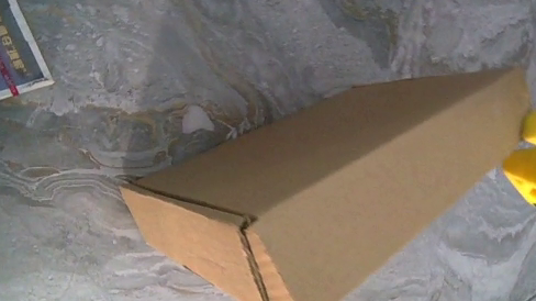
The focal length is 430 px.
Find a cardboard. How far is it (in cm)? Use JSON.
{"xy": [293, 210], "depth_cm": 14.9}
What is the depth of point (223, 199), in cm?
17.3
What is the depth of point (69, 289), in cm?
24.3
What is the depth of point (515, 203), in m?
0.543
